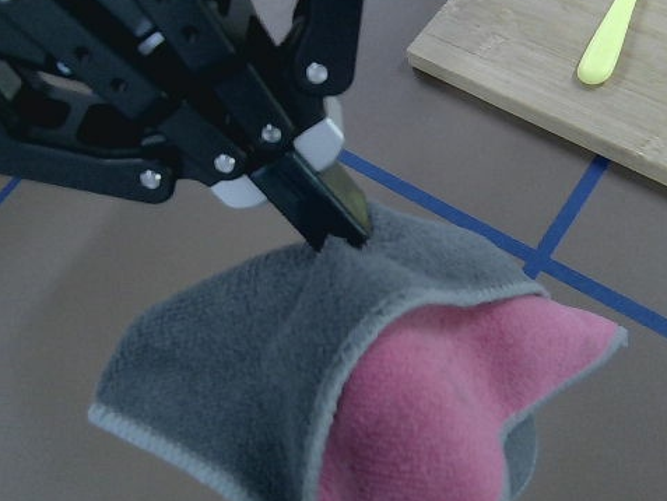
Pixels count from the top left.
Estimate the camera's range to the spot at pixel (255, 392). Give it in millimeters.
Approx. 180 mm
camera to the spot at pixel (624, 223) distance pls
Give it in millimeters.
Approx. 386 mm
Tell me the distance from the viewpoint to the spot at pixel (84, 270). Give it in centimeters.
Approx. 49.1 cm
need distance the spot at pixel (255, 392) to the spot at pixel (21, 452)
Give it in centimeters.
Approx. 33.6 cm
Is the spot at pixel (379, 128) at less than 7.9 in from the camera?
No
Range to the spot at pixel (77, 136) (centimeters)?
Approx. 15.8 cm
